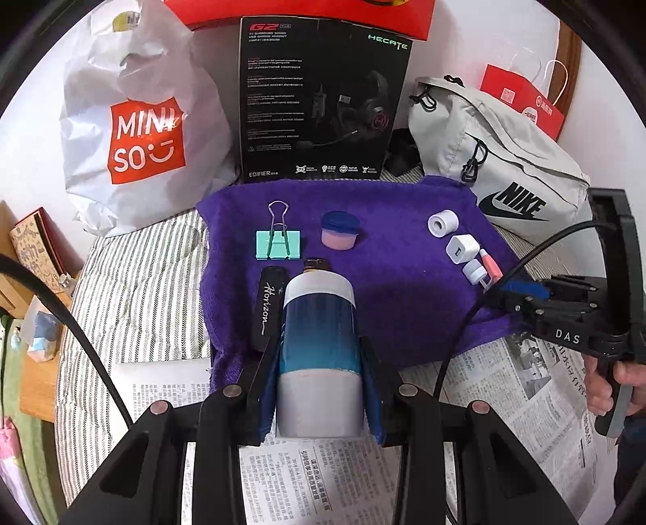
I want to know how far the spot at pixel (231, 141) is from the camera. The camera is 26.8 cm from the spot at pixel (231, 141).
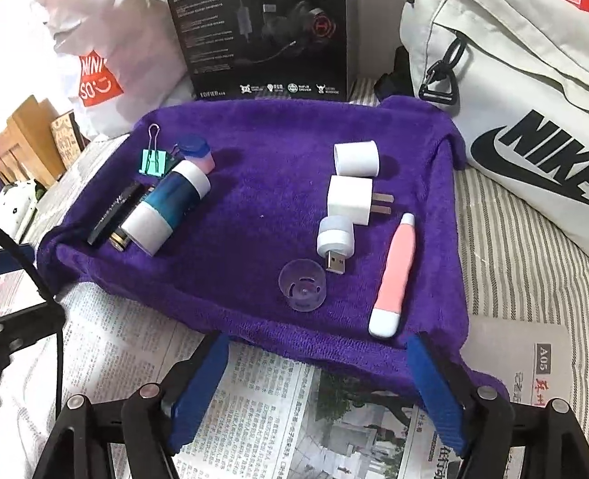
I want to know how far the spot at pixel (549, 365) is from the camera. The camera is 10.8 cm from the spot at pixel (549, 365).
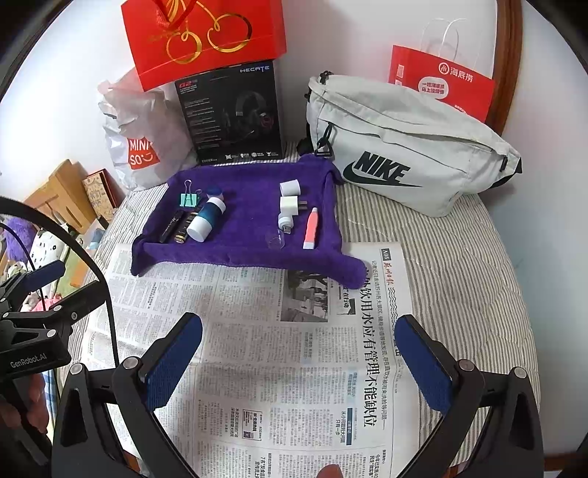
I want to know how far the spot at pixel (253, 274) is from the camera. The camera is 32.2 cm from the spot at pixel (253, 274).
